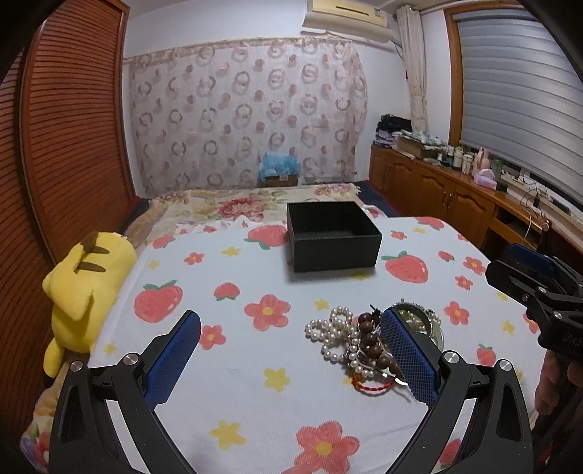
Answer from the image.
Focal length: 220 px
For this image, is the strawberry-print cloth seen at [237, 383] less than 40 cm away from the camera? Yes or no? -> yes
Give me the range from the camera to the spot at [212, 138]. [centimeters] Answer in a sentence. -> The spot at [212, 138] appears at a camera distance of 180.4 cm.
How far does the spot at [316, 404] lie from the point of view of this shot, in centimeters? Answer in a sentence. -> Relative to the camera, the spot at [316, 404] sits at a depth of 16.6 cm.
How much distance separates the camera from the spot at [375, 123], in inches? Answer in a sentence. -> The distance between the lens and the spot at [375, 123] is 77.4 in.
